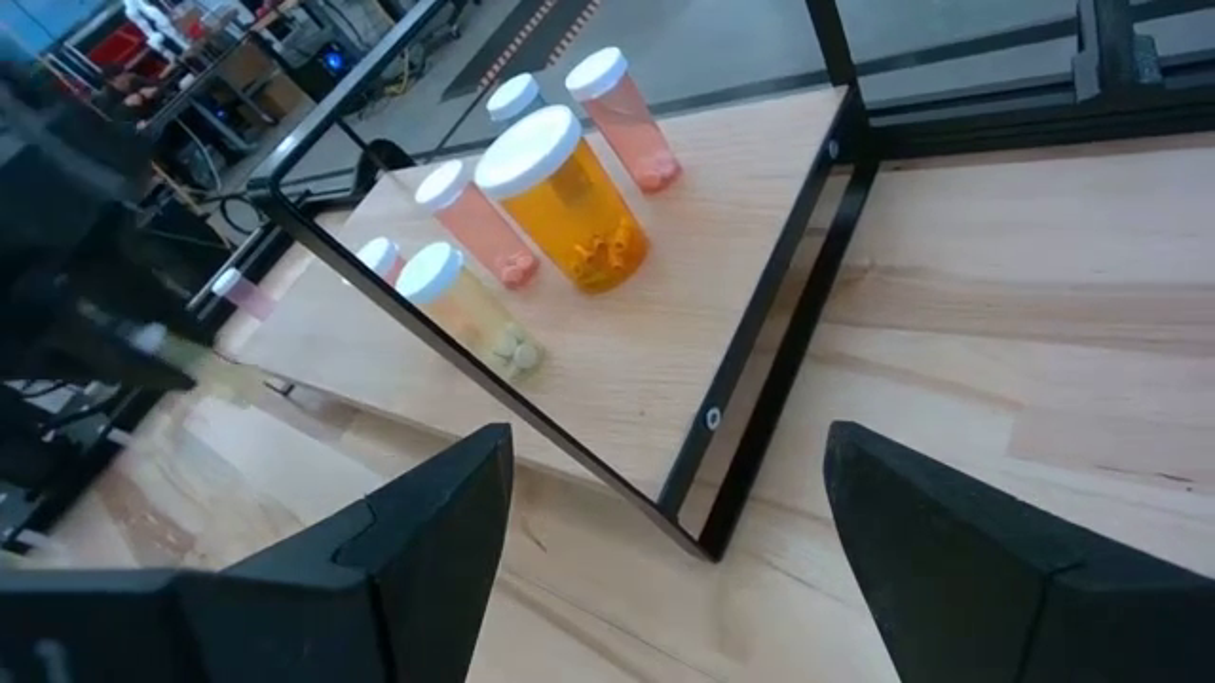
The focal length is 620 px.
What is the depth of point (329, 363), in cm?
34.0
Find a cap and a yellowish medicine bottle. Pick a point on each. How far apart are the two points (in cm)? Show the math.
Cap: at (517, 92), depth ≈ 27.5 cm
Yellowish medicine bottle: at (542, 173), depth ≈ 21.7 cm
Gap across the image ≈ 5.5 cm
Depth gap = 27.5 − 21.7 = 5.8 cm
Total distance = √(gap across the image² + depth gap²) = √(5.5² + 5.8²) = 8.0 cm
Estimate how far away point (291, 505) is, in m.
0.365
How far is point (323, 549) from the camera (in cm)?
6.3
